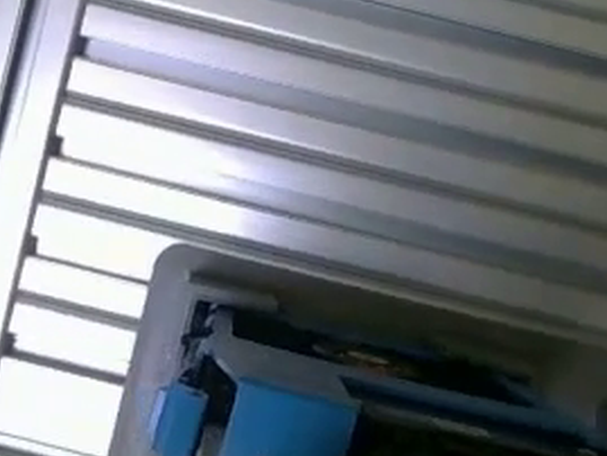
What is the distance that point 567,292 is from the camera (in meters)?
0.36

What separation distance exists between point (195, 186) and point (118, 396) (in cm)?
8.7

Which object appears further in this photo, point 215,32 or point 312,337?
point 215,32

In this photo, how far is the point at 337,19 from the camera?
0.35m

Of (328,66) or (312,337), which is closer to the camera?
(312,337)

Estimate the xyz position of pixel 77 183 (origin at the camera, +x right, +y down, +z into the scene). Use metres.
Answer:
(-0.088, -0.017, 0.342)

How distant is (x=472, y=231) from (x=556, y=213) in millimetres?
33

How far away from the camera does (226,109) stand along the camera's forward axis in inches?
13.64

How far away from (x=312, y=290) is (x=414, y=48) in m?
0.10

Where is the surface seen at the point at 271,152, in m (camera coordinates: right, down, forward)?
(-0.013, -0.029, 0.348)

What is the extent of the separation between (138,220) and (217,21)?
0.272 ft

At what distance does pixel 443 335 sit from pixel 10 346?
0.17 metres

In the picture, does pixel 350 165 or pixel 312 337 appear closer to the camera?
pixel 312 337

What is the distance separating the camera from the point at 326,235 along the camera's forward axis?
349 mm

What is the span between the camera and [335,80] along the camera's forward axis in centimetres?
34.9

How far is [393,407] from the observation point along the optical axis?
0.21 metres

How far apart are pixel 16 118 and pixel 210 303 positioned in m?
0.11

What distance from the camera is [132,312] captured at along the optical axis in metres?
0.34

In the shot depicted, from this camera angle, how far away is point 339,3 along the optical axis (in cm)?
35.0

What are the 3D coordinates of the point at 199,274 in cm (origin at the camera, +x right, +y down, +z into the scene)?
(-4.0, 1.8, 34.0)

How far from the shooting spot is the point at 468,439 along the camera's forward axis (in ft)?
0.66
